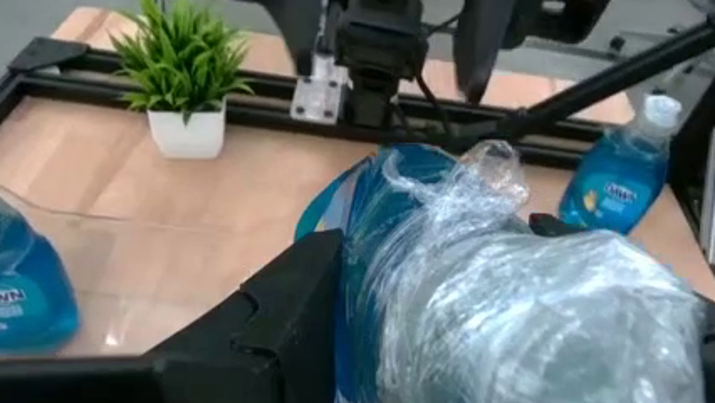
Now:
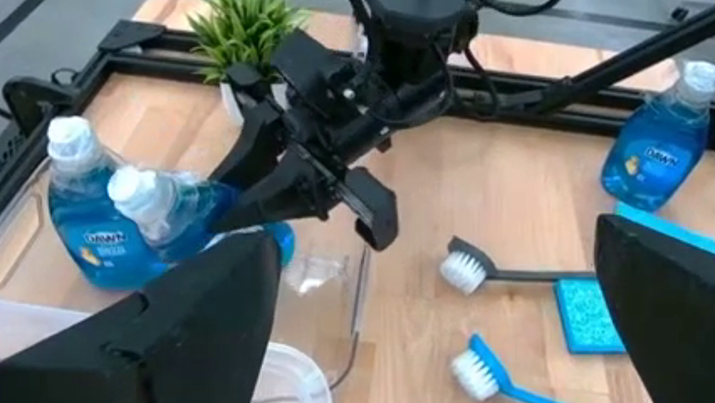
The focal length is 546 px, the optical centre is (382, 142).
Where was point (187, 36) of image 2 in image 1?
[113, 56]
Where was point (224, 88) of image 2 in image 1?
[152, 116]
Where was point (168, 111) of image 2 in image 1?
[88, 141]
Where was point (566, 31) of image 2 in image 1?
[513, 57]
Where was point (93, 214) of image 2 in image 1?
out of view
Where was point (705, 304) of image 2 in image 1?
on the gripper
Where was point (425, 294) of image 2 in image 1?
hidden
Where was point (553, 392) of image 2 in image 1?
out of view
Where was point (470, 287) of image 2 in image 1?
hidden
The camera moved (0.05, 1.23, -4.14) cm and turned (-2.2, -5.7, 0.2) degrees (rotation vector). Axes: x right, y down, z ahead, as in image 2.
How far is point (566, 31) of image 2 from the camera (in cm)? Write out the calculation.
Match in image 1: (513, 57)
Lens distortion: small
With the camera's turn undone = (513, 57) rotated by (2.2, 5.7, -0.2) degrees = (573, 32)
Shift in x = 573 - 566 = 7 px, too small to triangulate
Estimated depth ≈ 228.9 cm
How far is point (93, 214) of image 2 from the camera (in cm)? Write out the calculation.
Match in image 1: out of view, so can't triangulate
Estimated depth ≈ 37.8 cm
